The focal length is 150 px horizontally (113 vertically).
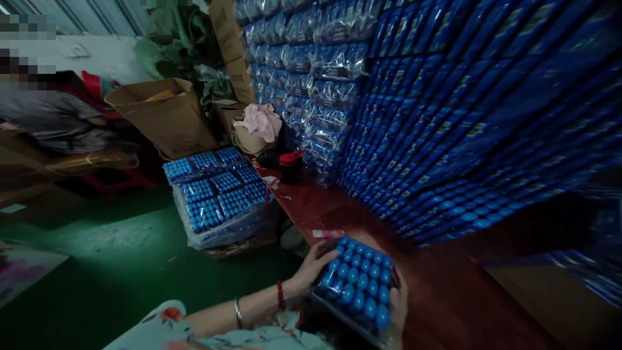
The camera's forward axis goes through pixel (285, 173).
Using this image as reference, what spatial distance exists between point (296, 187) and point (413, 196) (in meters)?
0.360

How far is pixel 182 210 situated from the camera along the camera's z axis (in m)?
0.698

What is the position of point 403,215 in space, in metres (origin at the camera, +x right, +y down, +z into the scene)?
(0.322, 0.152, 0.417)

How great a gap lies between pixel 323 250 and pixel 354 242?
0.091 m

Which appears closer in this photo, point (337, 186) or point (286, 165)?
point (286, 165)

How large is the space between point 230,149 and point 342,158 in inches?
26.98

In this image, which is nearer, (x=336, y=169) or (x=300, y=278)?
(x=300, y=278)

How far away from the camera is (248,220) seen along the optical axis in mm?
721

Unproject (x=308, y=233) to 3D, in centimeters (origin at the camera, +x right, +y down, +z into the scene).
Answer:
(7.2, 24.1, 46.3)

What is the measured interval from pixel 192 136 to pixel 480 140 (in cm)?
107.5

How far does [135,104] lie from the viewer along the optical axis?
2.182 ft

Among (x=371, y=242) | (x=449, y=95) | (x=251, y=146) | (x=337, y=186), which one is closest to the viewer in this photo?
(x=449, y=95)

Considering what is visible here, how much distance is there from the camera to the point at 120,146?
115.1 centimetres

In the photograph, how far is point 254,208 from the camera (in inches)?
26.94

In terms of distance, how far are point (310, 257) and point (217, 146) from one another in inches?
37.67

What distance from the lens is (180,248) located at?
98.8 cm

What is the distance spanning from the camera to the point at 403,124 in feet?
1.020

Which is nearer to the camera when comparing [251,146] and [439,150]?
[439,150]

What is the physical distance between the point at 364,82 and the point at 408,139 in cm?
18.6

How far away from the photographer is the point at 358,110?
1.227 ft

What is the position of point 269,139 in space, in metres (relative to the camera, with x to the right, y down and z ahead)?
(-0.061, -0.177, 0.586)

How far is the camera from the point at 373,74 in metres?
0.305

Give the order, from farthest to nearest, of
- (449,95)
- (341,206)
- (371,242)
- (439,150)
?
(341,206) > (371,242) > (439,150) > (449,95)
